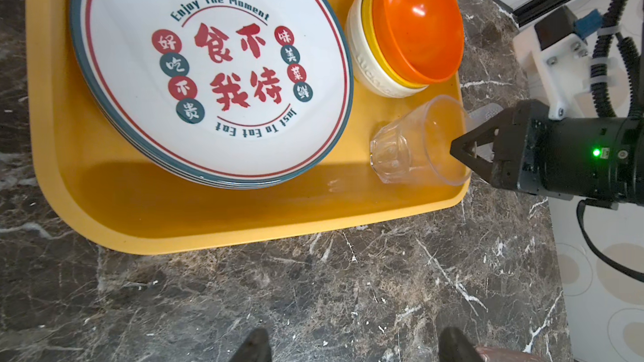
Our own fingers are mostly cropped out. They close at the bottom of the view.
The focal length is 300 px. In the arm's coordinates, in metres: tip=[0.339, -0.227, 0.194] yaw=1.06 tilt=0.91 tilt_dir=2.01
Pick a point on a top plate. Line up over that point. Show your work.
Top plate: pixel (210, 57)
Spot straight below the gripper: (210, 291)
Offset right in the picture ≈ -0.023 m
Offset up in the picture ≈ 0.166 m
Picture right, in the arm's axes = (cos(yaw), sin(yaw)) = (cos(1.06), sin(1.06)) = (0.489, 0.872)
Picture up, in the arm's axes = (-sin(yaw), cos(yaw)) = (-0.872, 0.489)
Move = offset right × picture right + offset up × picture up = -0.023 × (0.489, 0.872) + 0.166 × (-0.872, 0.489) = (-0.156, 0.061) m
Target = tip + move = (0.339, -0.227) + (-0.156, 0.061) = (0.183, -0.166) m
Length of the move = √((-0.156)² + 0.061²) = 0.168 m
Lined up before the move (within 0.02 m)? 0.168 ≥ 0.02, so no
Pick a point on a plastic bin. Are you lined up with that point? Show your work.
Plastic bin: pixel (64, 137)
Spot straight below the gripper: (210, 291)
Offset right in the picture ≈ -0.092 m
Offset up in the picture ≈ 0.084 m
Picture right, in the arm's axes = (cos(yaw), sin(yaw)) = (cos(1.06), sin(1.06)) = (0.489, 0.872)
Picture up, in the arm's axes = (-sin(yaw), cos(yaw)) = (-0.872, 0.489)
Move = offset right × picture right + offset up × picture up = -0.092 × (0.489, 0.872) + 0.084 × (-0.872, 0.489) = (-0.118, -0.039) m
Target = tip + move = (0.339, -0.227) + (-0.118, -0.039) = (0.221, -0.266) m
Length of the move = √((-0.118)² + (-0.039)²) = 0.124 m
Lined up (within 0.02 m)? 0.124 ≥ 0.02, so no
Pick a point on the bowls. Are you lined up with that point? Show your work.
Bowls: pixel (413, 20)
Spot straight below the gripper: (210, 291)
Offset right in the picture ≈ 0.157 m
Offset up in the picture ≈ 0.248 m
Picture right, in the arm's axes = (cos(yaw), sin(yaw)) = (cos(1.06), sin(1.06)) = (0.489, 0.872)
Picture up, in the arm's axes = (-sin(yaw), cos(yaw)) = (-0.872, 0.489)
Move = offset right × picture right + offset up × picture up = 0.157 × (0.489, 0.872) + 0.248 × (-0.872, 0.489) = (-0.139, 0.258) m
Target = tip + move = (0.339, -0.227) + (-0.139, 0.258) = (0.200, 0.031) m
Length of the move = √((-0.139)² + 0.258²) = 0.293 m
Lined up (within 0.02 m)? 0.293 ≥ 0.02, so no
